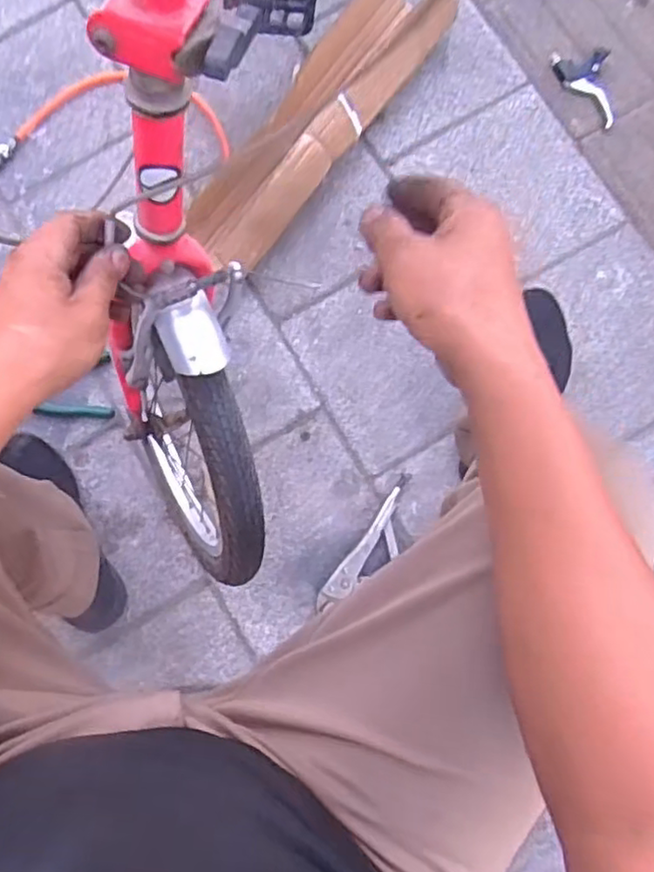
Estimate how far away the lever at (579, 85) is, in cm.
93.7
